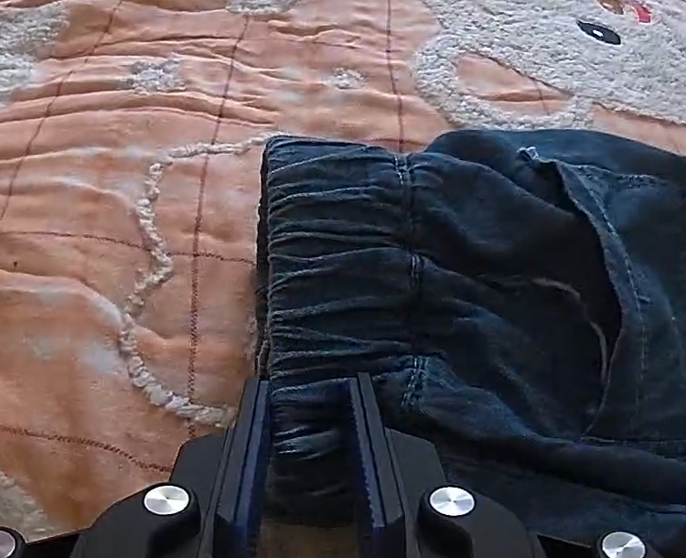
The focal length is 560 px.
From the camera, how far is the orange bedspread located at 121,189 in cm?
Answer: ~20.0 cm
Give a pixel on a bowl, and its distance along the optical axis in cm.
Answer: not found
